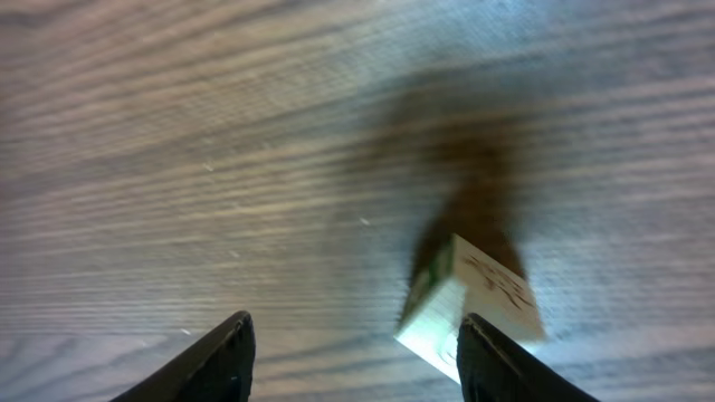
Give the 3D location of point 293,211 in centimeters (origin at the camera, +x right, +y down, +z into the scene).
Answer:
(-2.3, 0.5, 13.9)

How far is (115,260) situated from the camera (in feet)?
0.574

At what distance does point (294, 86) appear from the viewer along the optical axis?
125mm

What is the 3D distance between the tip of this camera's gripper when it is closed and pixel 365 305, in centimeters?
4.8

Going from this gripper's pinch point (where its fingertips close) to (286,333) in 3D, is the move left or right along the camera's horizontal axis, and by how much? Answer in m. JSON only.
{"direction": "left", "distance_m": 0.029}

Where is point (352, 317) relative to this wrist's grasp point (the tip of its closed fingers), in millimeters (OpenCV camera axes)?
(-1, 13, 50)

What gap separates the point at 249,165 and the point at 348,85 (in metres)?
0.049

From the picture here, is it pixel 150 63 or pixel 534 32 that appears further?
pixel 150 63

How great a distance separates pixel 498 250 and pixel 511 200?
0.018m

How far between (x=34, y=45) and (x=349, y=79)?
0.459ft

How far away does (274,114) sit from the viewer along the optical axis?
130 mm

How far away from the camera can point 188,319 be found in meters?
0.172

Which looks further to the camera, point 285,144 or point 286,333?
point 286,333

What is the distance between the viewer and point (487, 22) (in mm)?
103

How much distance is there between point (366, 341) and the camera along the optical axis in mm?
146

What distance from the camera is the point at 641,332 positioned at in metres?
0.115

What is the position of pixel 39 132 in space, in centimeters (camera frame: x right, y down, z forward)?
(-14.5, -3.1, 16.5)

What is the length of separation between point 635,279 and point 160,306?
0.639 ft

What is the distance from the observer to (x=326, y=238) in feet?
0.453

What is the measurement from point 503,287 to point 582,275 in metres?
0.028

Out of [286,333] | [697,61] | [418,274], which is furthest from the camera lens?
[286,333]

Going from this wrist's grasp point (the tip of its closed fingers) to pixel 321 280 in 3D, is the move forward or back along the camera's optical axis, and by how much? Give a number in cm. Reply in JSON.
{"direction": "forward", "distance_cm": 4.9}

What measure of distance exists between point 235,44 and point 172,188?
6.6 cm

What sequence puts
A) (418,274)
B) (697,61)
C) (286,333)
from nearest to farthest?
(697,61)
(418,274)
(286,333)

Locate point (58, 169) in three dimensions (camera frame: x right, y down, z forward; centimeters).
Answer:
(-13.9, -1.4, 16.9)

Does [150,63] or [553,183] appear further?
[150,63]

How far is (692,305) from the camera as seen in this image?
10.9 centimetres
